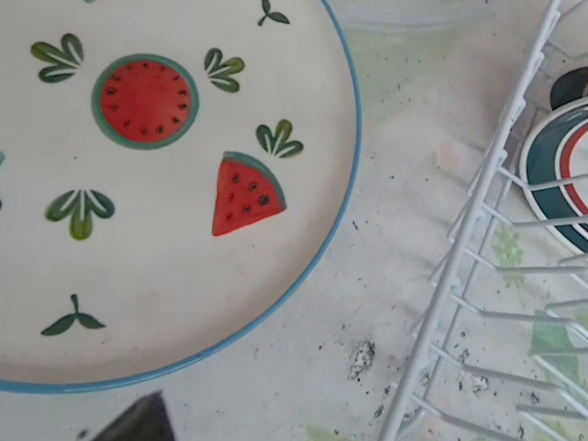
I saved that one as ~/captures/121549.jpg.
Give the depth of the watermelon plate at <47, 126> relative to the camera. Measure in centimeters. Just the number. 26.8
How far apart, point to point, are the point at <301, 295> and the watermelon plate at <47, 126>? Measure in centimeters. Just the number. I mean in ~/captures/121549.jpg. 12.6
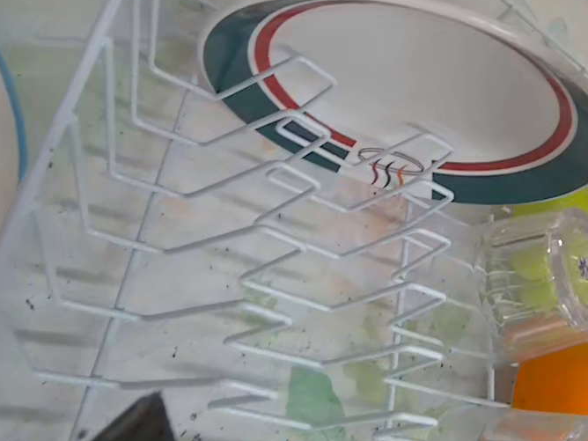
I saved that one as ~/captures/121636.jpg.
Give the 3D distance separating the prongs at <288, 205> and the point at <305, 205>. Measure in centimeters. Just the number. 1.7
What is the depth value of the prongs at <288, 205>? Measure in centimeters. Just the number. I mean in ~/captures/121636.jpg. 35.3
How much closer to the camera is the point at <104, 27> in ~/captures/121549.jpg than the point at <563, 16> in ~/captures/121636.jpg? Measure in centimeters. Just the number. 32.6
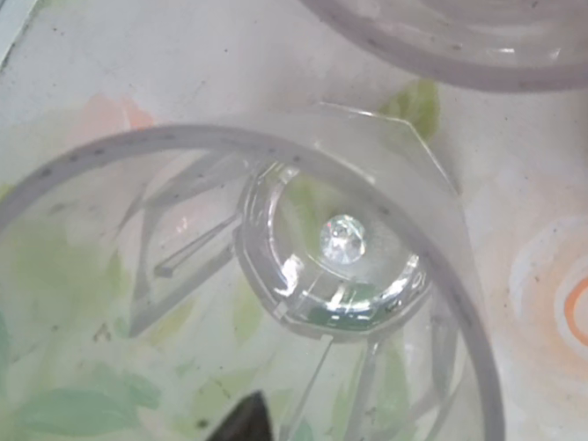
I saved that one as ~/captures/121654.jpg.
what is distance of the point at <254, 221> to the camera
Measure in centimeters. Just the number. 18.7
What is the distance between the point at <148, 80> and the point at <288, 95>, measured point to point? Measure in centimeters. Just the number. 4.0
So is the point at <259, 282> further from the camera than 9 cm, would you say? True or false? true
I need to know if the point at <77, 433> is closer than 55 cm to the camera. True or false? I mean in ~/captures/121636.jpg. true
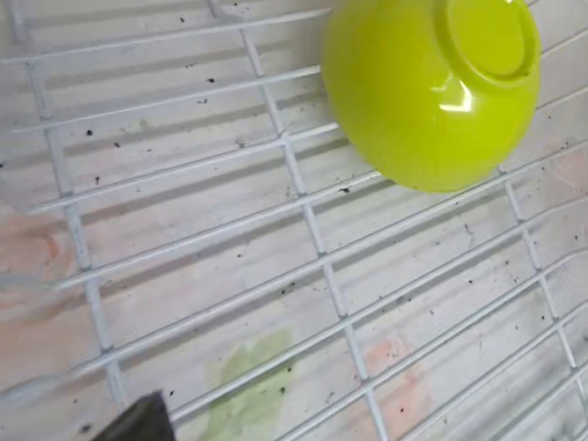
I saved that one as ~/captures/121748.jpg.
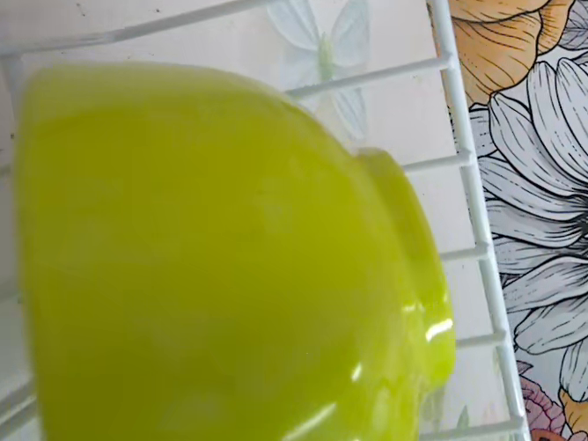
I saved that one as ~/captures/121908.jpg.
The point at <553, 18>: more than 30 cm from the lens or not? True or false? true
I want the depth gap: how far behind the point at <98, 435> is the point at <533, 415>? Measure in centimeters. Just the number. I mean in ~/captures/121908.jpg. 53.8
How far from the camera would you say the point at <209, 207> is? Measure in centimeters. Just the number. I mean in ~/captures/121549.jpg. 28.0
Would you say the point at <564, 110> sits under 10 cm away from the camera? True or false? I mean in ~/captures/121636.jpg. false
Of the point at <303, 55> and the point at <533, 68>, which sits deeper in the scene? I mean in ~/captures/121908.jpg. point at <533, 68>
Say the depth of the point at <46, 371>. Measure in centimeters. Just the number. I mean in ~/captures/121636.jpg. 28.7
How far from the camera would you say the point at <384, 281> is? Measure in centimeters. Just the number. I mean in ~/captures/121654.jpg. 17.9
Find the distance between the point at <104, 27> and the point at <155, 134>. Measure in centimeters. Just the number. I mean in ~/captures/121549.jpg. 4.9
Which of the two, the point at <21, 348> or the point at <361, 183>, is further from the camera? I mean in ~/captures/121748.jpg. point at <361, 183>
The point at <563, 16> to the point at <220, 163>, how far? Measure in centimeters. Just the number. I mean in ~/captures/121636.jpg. 46.6
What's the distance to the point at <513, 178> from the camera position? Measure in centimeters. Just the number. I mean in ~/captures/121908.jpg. 53.4
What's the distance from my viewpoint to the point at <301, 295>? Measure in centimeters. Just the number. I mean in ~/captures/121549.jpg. 30.7
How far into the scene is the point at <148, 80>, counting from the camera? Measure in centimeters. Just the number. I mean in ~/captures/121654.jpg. 18.5
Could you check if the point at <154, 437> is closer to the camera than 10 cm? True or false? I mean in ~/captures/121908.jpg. true
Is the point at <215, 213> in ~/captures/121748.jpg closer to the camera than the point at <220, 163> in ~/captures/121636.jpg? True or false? true
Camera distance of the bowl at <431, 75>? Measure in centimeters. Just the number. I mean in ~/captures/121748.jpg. 23.6
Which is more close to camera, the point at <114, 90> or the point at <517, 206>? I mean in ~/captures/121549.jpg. point at <114, 90>
